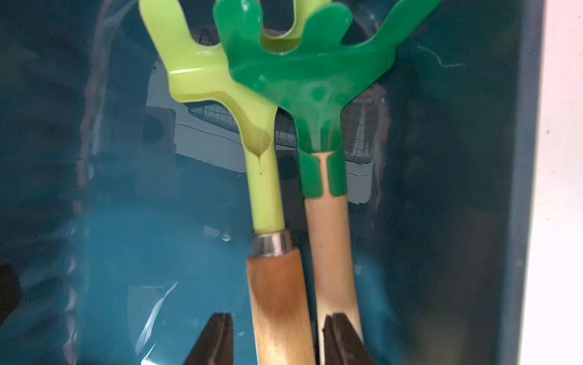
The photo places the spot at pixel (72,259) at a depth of six inches.
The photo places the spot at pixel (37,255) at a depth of five inches.
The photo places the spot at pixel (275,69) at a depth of five inches.
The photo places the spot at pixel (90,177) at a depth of five inches.
